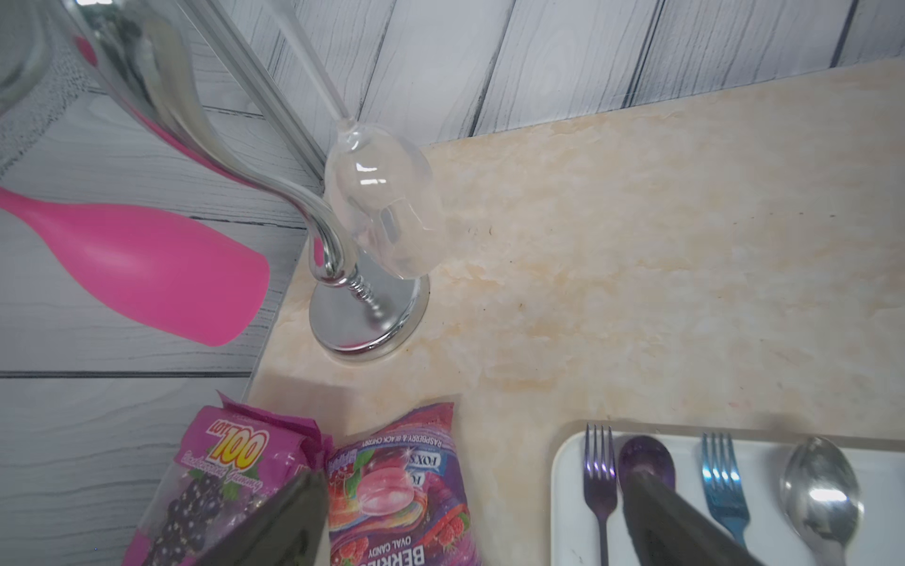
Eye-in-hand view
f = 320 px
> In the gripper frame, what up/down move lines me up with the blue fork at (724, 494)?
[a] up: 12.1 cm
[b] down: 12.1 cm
b
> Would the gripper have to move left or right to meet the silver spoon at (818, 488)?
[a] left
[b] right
b
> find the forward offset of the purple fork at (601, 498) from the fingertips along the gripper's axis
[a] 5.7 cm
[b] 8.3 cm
b
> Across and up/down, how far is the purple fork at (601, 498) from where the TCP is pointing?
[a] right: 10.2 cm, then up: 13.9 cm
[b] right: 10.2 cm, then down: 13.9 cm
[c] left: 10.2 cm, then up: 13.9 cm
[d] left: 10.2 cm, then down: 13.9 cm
b
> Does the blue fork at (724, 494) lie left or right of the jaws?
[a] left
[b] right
b
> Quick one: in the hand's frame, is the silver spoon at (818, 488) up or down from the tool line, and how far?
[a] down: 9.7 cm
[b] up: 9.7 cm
a
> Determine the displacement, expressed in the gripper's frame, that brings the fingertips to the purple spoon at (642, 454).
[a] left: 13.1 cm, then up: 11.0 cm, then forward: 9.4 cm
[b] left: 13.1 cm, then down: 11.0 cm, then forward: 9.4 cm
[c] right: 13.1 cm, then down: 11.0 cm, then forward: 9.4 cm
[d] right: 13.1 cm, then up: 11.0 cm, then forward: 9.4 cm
c
